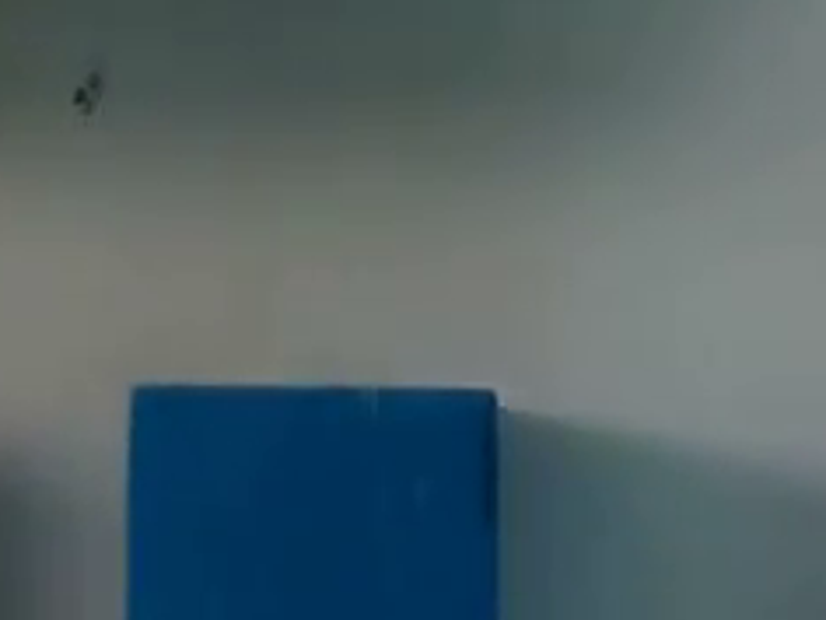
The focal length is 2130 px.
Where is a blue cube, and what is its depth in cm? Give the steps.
Pixel: (316, 572)
Opposite edges: (129, 576), (500, 581)
Size in the image = √((500 - 129)² + (581 - 576)²) = 371 px
True size ≈ 4.9 cm
Distance from the camera = focal length · true size / size in the image = 2130 · 4.9 / 371 = 28.1 cm
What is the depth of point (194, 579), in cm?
27.9
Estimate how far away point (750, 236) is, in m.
0.327
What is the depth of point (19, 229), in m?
0.334
